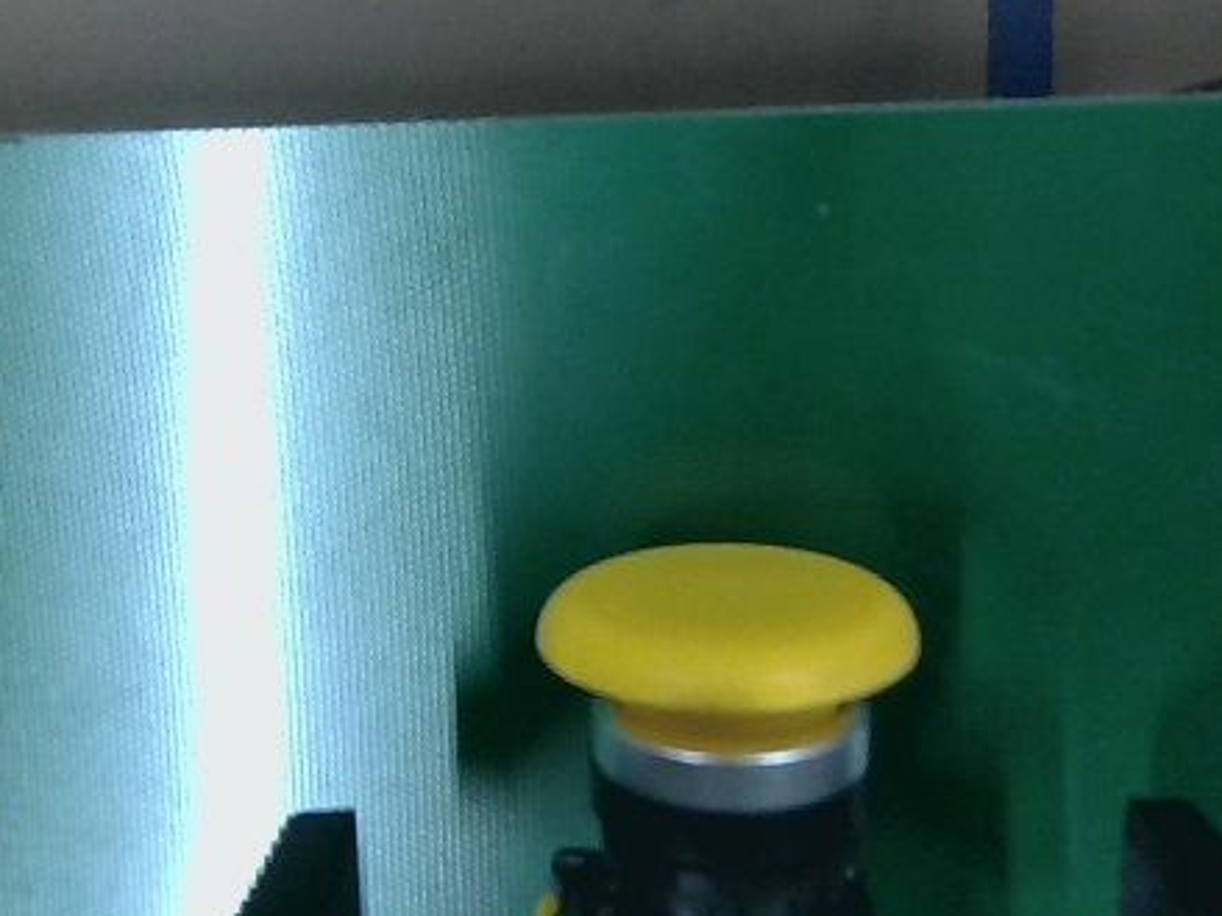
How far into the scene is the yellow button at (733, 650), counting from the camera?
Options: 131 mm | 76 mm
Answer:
131 mm
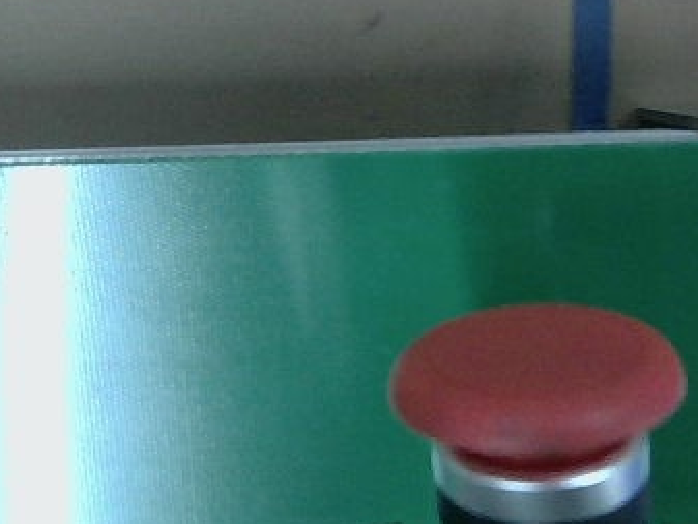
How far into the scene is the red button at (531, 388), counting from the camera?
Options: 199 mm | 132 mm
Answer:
132 mm
